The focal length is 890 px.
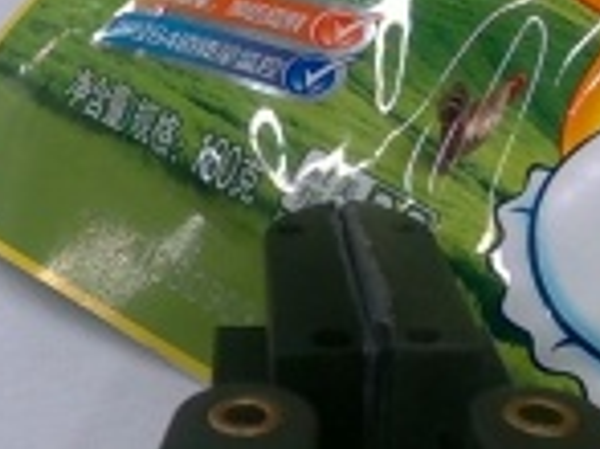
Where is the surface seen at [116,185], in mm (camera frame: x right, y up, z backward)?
(-24, 5, -117)

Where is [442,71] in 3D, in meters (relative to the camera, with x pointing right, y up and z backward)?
(0.017, 0.018, -0.110)

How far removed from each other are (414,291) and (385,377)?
0.036 feet

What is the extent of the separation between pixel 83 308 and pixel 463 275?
0.178 feet

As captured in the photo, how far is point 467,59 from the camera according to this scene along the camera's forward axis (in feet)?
0.36

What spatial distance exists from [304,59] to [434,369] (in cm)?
5.2

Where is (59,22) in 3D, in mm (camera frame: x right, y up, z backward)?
(-35, 29, -129)

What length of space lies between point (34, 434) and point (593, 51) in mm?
85

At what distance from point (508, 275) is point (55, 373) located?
0.198ft

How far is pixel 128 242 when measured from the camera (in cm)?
11.5

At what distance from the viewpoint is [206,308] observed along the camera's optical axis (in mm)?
109

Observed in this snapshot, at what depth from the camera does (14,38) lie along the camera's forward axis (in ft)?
0.43

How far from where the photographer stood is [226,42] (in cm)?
11.8

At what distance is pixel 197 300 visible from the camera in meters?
0.11

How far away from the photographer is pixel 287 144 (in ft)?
0.36

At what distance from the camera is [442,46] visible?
11.1 centimetres

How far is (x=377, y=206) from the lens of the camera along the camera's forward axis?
102mm

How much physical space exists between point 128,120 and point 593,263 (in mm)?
61
